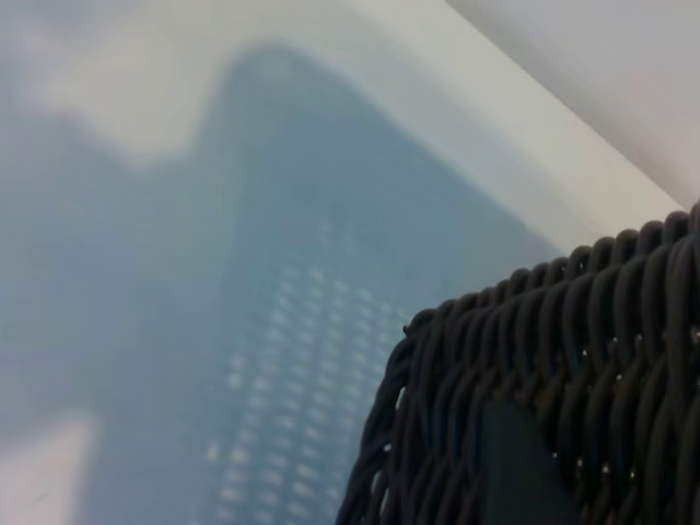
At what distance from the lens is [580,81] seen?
27.8 centimetres
